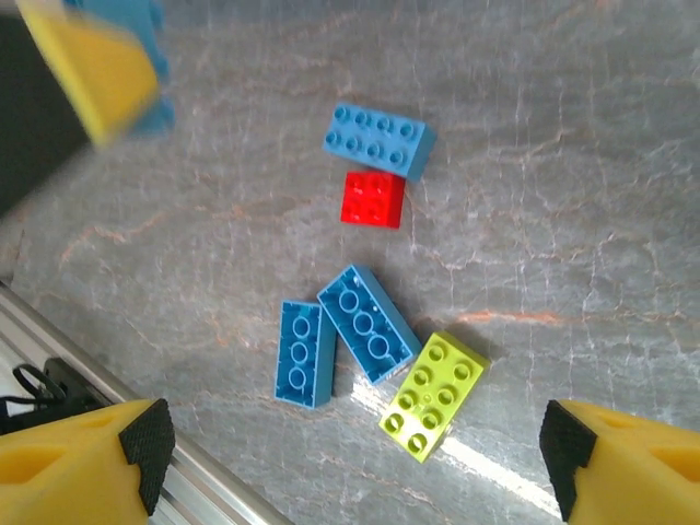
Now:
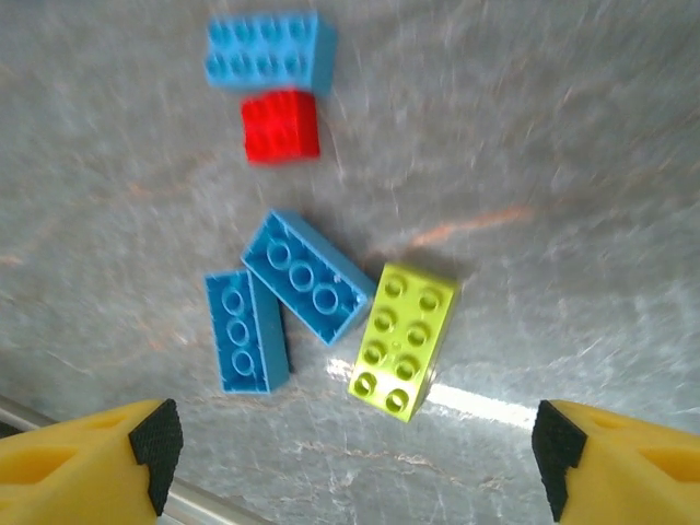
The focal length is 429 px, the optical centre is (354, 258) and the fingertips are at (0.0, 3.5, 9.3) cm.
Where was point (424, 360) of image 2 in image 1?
[447, 416]
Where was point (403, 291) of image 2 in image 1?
[443, 358]
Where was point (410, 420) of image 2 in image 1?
[424, 462]
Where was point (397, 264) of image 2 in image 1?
[443, 333]
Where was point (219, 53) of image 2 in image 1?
[339, 130]
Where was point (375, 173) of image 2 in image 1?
[441, 254]
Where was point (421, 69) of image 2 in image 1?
[498, 183]
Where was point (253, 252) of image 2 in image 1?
[327, 292]
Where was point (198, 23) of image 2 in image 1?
[324, 96]
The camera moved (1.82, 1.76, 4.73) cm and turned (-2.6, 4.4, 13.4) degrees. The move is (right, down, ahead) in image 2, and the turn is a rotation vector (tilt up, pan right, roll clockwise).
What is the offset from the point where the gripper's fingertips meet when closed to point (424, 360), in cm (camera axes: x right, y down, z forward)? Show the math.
In image 1: (447, 416)
Lens distortion: small
With the camera's turn undone = (447, 416) rotated by (2.6, -4.4, -13.4) degrees = (443, 371)
Disparity in x = 443 - 424 = 19 px
Pixels from centre = 443 - 354 = 89 px
Depth = (focal length * move right - pixels from centre * move ahead) / disparity = (429 * 1.82 - 89 * 4.73) / 19 = (780.78 - 420.97) / 19 = 359.81 / 19 = 18.9 cm
Right of the camera = (x - centre x) * depth / focal length = (424 - 354) * 18.9 / 429 = 3.1 cm
Down from the camera = (y - centre y) * depth / focal length = (360 - 258) * 18.9 / 429 = 4.5 cm
From the fingertips = (right, down, depth) - fingertips = (3.1, 4.5, 18.9) - (0.0, 3.5, 9.3) = (3.1, 1.0, 9.6) cm
Between the fingers? no
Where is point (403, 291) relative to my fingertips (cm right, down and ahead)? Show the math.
In image 1: (443, 358)
Lens distortion: small
With the camera's turn undone = (443, 358) rotated by (2.6, -4.4, -13.4) degrees = (427, 318)
Disparity in y = 318 - 291 = 27 px
Pixels from centre = 318 - 258 = 60 px
Depth = (focal length * move down - pixels from centre * move ahead) / disparity = (429 * 1.76 - 60 * 4.73) / 27 = (755.04 - 283.8) / 27 = 471.24 / 27 = 17.5 cm
Right of the camera = (x - centre x) * depth / focal length = (403 - 354) * 17.5 / 429 = 2.0 cm
Down from the camera = (y - centre y) * depth / focal length = (291 - 258) * 17.5 / 429 = 1.3 cm
From the fingertips = (right, down, depth) - fingertips = (2.0, 1.3, 17.5) - (0.0, 3.5, 9.3) = (2.0, -2.2, 8.2) cm
Between the fingers? no
